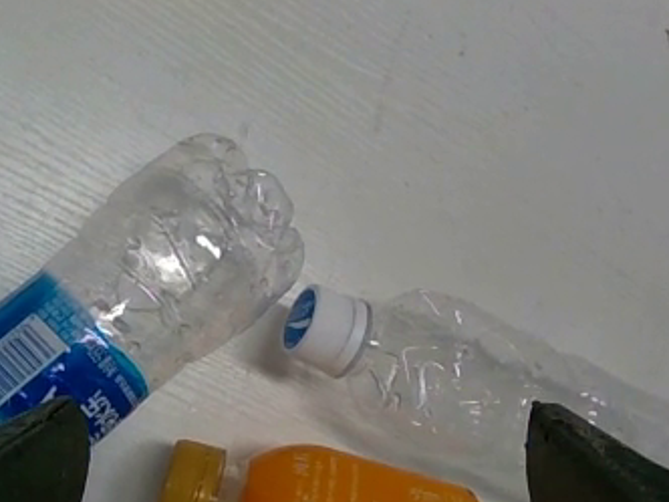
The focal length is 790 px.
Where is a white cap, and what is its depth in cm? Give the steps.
Position in the image: (327, 327)
Endpoints: (290, 309), (361, 345)
Span in the image = √((361 − 290)² + (345 − 309)²) = 80 px
Actual span ≈ 3.1 cm
Distance from the camera = focal length × actual span / span in the image = 790 × 3.1 / 80 = 30.6 cm
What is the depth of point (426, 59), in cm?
37.0
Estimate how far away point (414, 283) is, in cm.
36.0
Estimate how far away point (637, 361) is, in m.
0.415
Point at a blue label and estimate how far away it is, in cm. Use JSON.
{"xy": [35, 351], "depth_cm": 23.7}
